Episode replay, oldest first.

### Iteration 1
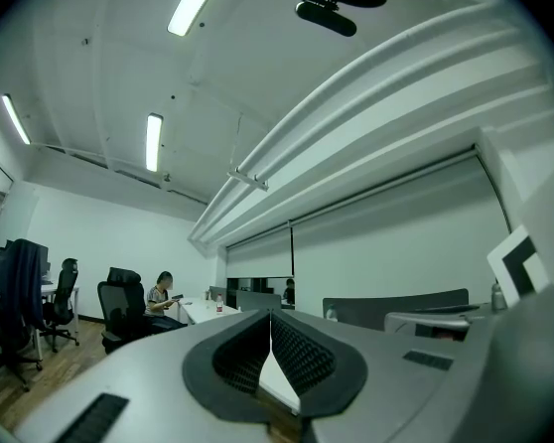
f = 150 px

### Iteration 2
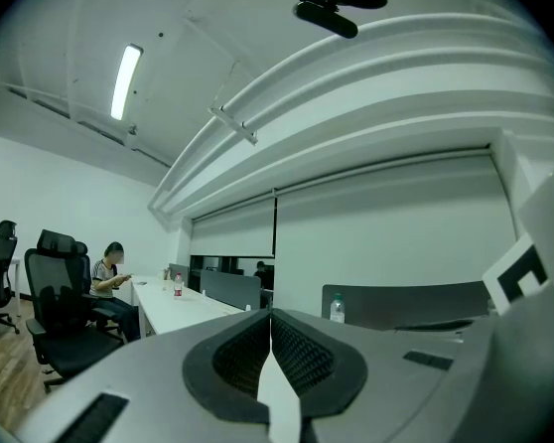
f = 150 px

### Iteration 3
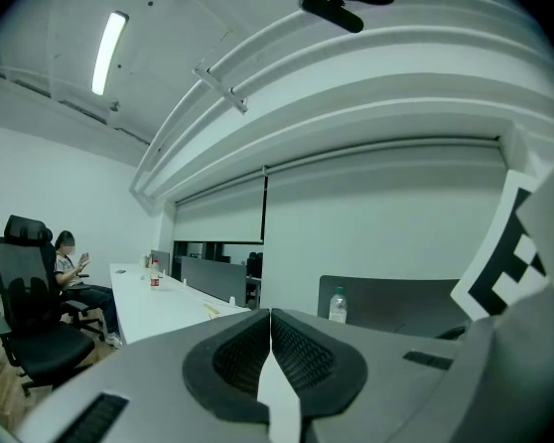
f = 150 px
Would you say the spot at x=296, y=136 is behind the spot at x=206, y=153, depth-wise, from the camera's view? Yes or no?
No.

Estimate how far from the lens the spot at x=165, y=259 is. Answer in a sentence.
That's 142cm.

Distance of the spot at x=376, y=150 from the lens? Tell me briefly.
Roughly 83cm.

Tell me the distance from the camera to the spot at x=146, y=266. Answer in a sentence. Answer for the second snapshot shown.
I'd say 215cm.

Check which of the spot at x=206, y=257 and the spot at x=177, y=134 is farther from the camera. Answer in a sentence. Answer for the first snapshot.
That's the spot at x=206, y=257.

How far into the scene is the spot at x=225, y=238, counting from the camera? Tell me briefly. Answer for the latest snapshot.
Approximately 137cm.

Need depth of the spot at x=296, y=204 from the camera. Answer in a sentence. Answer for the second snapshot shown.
I'd estimate 127cm.

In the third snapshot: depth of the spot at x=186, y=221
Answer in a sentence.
Its depth is about 185cm.

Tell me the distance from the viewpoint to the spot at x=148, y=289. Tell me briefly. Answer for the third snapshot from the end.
Somewhere near 221cm.

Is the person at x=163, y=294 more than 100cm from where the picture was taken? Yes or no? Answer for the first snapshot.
Yes.

